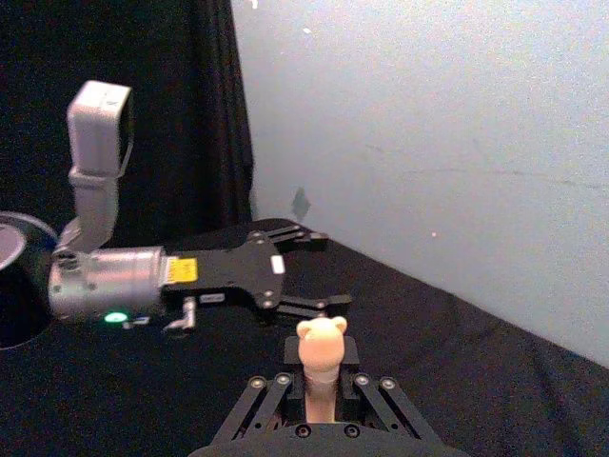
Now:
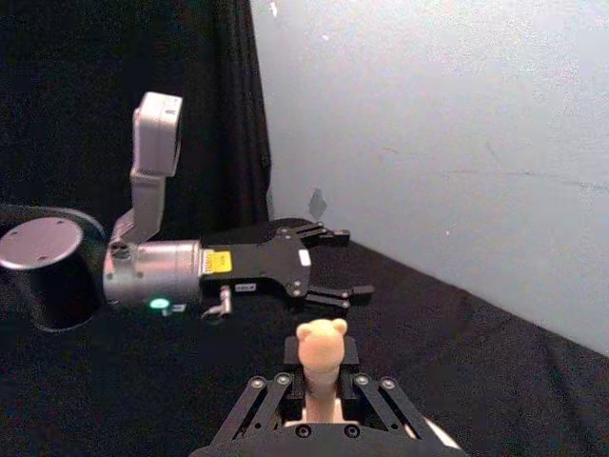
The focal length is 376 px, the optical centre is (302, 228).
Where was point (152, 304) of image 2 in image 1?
[108, 318]
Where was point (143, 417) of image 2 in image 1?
[102, 442]
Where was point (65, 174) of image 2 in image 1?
[34, 175]
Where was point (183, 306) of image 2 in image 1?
[146, 318]
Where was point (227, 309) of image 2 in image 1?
[191, 323]
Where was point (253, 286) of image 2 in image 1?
[221, 296]
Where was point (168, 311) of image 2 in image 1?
[130, 324]
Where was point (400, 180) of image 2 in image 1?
[384, 179]
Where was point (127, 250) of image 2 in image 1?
[75, 260]
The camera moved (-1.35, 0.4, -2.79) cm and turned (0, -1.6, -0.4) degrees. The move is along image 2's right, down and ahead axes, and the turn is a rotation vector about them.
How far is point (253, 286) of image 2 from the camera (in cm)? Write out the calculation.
Same point in image 1: (221, 296)
Lens distortion: small
Without the rotation = (221, 296) rotated by (0, 1.6, 0.4) degrees = (231, 295)
Disparity in x = 231 − 253 = -22 px
Pixels from centre = 231 − 302 = -71 px
Depth = (focal length × move right − pixels from centre × move ahead) ÷ disparity = (376 × (-1.35) − (-71) × (-2.79)) ÷ (-22) = (-507.6 − 198.09) ÷ (-22) = -705.69 ÷ (-22) = 32.1 cm
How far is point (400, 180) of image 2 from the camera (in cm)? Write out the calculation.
Same point in image 1: (384, 179)
Lens distortion: small
Without the rotation = (384, 179) rotated by (0, 1.6, 0.4) degrees = (395, 179)
Disparity in x = 395 − 400 = -5 px, too small to triangulate
Estimated depth ≈ 60.2 cm
